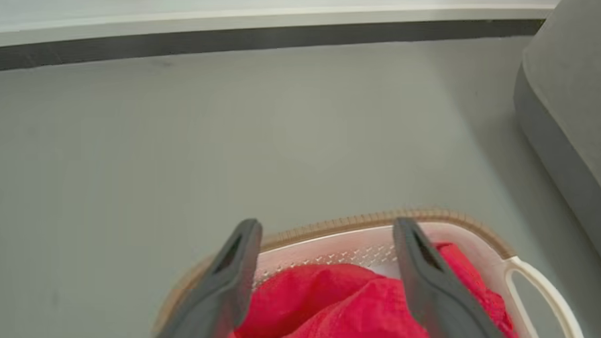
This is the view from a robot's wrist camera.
Q: which is deeper the point at (412, 2) or the point at (2, 275)
A: point at (412, 2)
Q: distance the point at (542, 13) and the point at (422, 106)
I need it in inches. Just the number.
A: 14.1
Q: Could you tell me how far apart the point at (53, 221) and the point at (506, 269) really are? I need it in inches. Just the number.
A: 19.3
Q: Please tell me the depth of the point at (422, 106) as seen from the camera. I need it in inches. Just the number.
A: 21.9
Q: From where this photo was taken, how far away is the point at (9, 116)? I need it in inches. Just the number.
A: 18.7
Q: Which of the point at (542, 13) and the point at (506, 269) is the camera farther from?
A: point at (542, 13)
Q: Estimate the camera's range to the point at (53, 221). I need it in inches. Just the number.
A: 15.6
